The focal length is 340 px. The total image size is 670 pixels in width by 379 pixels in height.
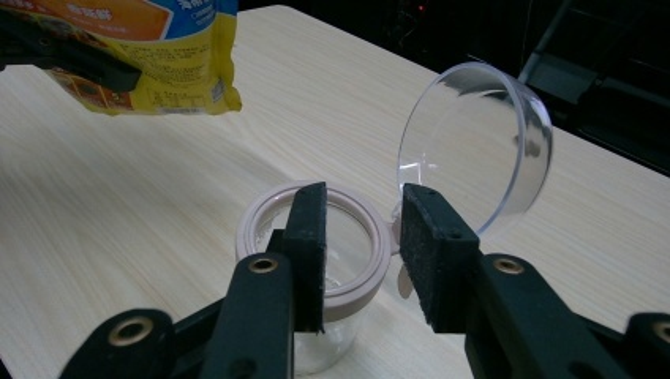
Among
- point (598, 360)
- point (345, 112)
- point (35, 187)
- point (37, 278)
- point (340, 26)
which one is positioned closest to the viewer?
point (598, 360)

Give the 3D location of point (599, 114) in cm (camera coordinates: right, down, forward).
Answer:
(81.0, -22.8, 104.0)

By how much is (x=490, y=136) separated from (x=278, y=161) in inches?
9.02

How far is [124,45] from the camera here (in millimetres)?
184

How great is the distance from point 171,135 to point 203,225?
130 mm

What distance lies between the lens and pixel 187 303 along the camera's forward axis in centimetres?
23.4

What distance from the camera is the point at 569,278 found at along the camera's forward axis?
30.2 cm

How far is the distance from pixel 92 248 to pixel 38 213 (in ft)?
0.195

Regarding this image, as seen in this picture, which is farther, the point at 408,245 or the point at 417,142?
the point at 417,142

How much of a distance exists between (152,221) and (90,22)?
155 millimetres

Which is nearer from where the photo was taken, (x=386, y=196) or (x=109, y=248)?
(x=109, y=248)

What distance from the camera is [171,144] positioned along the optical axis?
34.7 cm

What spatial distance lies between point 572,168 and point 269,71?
1.380 feet

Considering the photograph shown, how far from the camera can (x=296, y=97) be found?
1.473 feet

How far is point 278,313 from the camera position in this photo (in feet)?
0.187

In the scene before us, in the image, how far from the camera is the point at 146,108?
24.6cm

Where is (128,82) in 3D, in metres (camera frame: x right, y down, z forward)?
(-0.131, -0.068, 0.218)

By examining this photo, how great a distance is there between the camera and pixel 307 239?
0.075 m

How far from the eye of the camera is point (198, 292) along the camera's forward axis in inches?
9.49

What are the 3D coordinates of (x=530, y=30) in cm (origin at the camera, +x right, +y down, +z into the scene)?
(93.5, -75.8, 162.8)

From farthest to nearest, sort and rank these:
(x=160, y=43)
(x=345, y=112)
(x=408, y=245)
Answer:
1. (x=345, y=112)
2. (x=160, y=43)
3. (x=408, y=245)

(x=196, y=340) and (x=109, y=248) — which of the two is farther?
(x=109, y=248)

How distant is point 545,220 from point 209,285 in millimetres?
328
